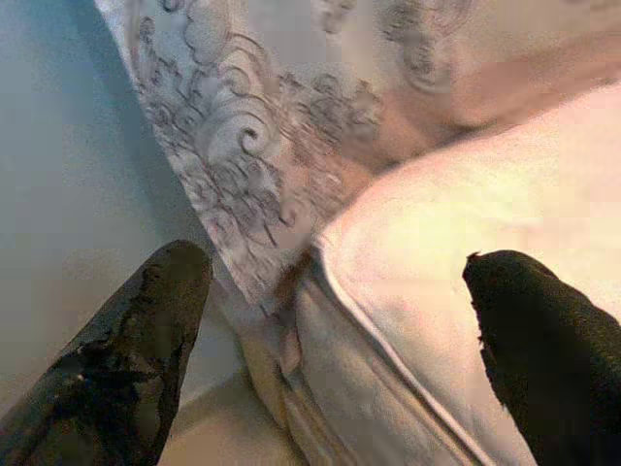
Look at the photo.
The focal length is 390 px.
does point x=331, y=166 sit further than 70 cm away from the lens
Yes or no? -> no
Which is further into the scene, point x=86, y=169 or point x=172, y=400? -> point x=86, y=169
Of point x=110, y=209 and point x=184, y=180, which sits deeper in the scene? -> point x=110, y=209
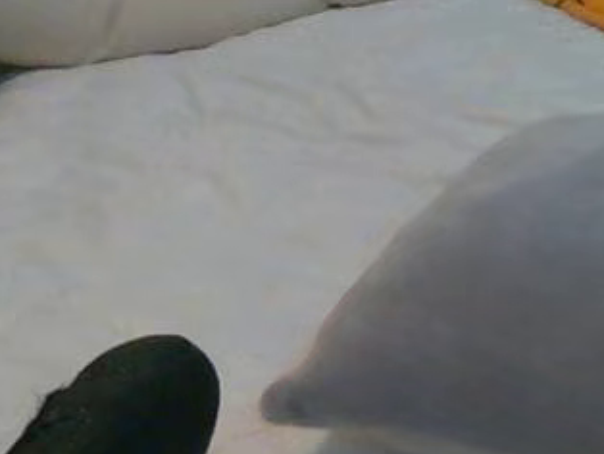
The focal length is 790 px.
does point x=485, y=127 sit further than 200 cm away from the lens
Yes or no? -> no
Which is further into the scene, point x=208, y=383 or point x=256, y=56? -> point x=256, y=56
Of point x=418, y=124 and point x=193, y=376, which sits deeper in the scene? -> point x=418, y=124
